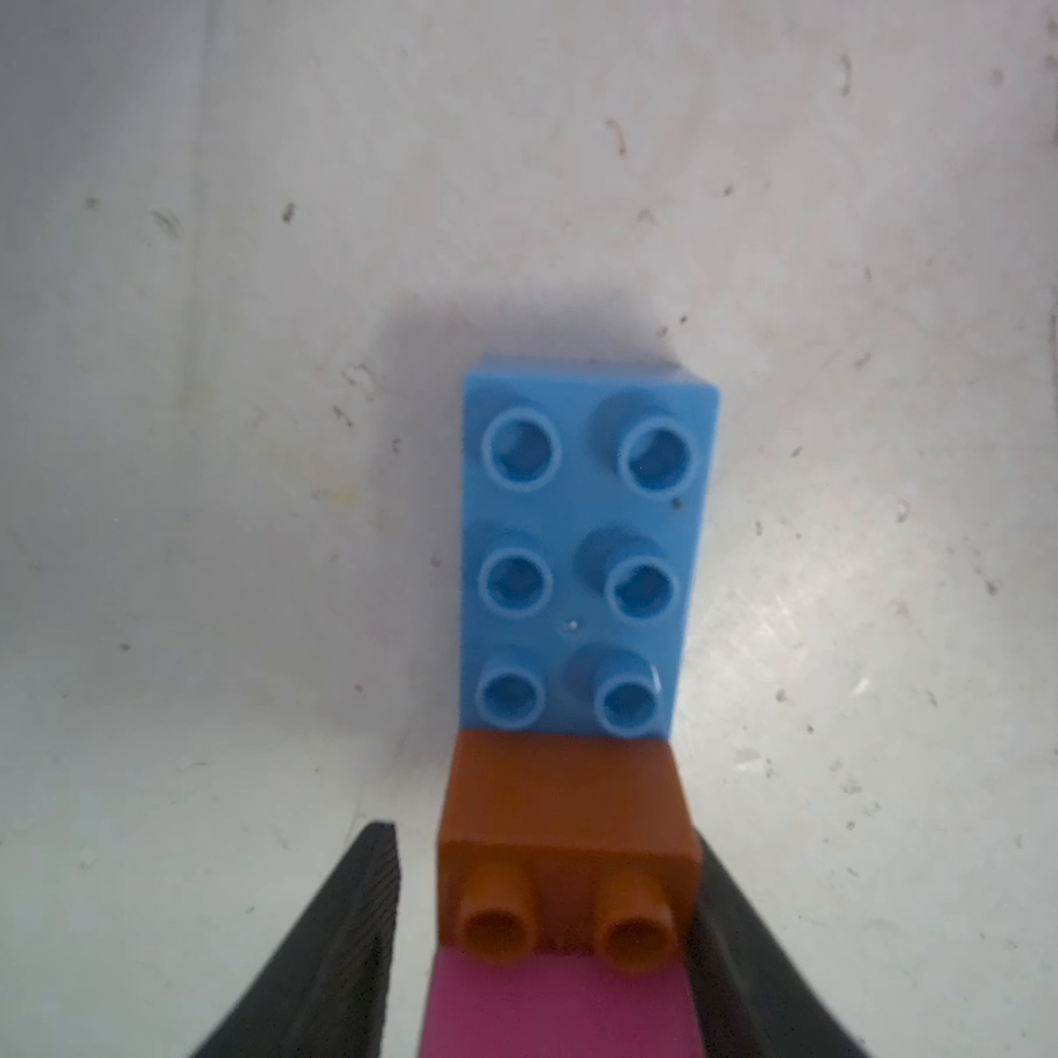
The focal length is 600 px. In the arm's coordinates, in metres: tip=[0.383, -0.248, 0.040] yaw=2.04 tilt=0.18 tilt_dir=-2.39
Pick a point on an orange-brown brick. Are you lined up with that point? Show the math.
Orange-brown brick: pixel (564, 804)
Spot straight below the gripper: (538, 857)
Error right in the image ≈ 0.004 m
Error up in the image ≈ 0.021 m
Image right, in the arm's axes = (cos(yaw), sin(yaw)) = (cos(2.04), sin(2.04)) = (-0.452, 0.892)
Image up, in the arm's axes = (-sin(yaw), cos(yaw)) = (-0.892, -0.452)
Move = error right × image right + error up × image up = 0.004 × (-0.452, 0.892) + 0.021 × (-0.892, -0.452) = (-0.021, -0.006) m
Target = tip + move = (0.383, -0.248) + (-0.021, -0.006) = (0.362, -0.254) m
Length of the move = √((-0.021)² + (-0.006)²) = 0.022 m
Lined up (within 0.02 m)? 0.022 ≥ 0.02, so no
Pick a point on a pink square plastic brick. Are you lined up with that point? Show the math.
Pink square plastic brick: pixel (555, 1007)
Spot straight below the gripper: (538, 857)
Error right in the image ≈ 0.004 m
Error up in the image ≈ 0.005 m (measured parallel to the ground, though from here the point appears below the landing spot)
Image right, in the arm's axes = (cos(yaw), sin(yaw)) = (cos(2.04), sin(2.04)) = (-0.452, 0.892)
Image up, in the arm's axes = (-sin(yaw), cos(yaw)) = (-0.892, -0.452)
Move = error right × image right + error up × image up = 0.004 × (-0.452, 0.892) + 0.005 × (-0.892, -0.452) = (-0.006, 0.001) m
Target = tip + move = (0.383, -0.248) + (-0.006, 0.001) = (0.377, -0.247) m
Length of the move = √((-0.006)² + 0.001²) = 0.006 m
Lined up (within 0.02 m)? 0.006 < 0.02, so yes
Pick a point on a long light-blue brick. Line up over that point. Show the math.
Long light-blue brick: pixel (582, 548)
Spot straight below the gripper: (538, 857)
Error right in the image ≈ 0.006 m
Error up in the image ≈ 0.050 m
Image right, in the arm's axes = (cos(yaw), sin(yaw)) = (cos(2.04), sin(2.04)) = (-0.452, 0.892)
Image up, in the arm's axes = (-sin(yaw), cos(yaw)) = (-0.892, -0.452)
Move = error right × image right + error up × image up = 0.006 × (-0.452, 0.892) + 0.050 × (-0.892, -0.452) = (-0.047, -0.017) m
Target = tip + move = (0.383, -0.248) + (-0.047, -0.017) = (0.336, -0.265) m
Length of the move = √((-0.047)² + (-0.017)²) = 0.050 m
Lined up before the move (within 0.02 m)? 0.050 ≥ 0.02, so no
